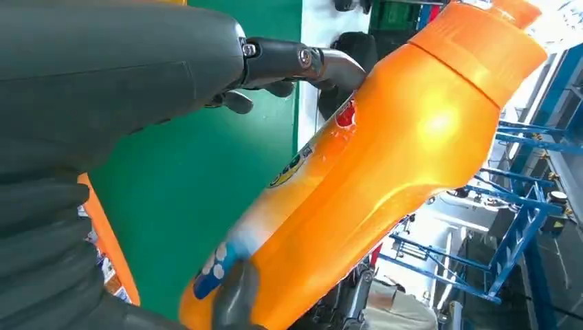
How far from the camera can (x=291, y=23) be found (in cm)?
59.7

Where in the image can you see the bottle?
(385, 179)

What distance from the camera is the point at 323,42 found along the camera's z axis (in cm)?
77.6

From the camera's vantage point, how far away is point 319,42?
0.75 m

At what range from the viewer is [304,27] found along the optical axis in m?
0.66
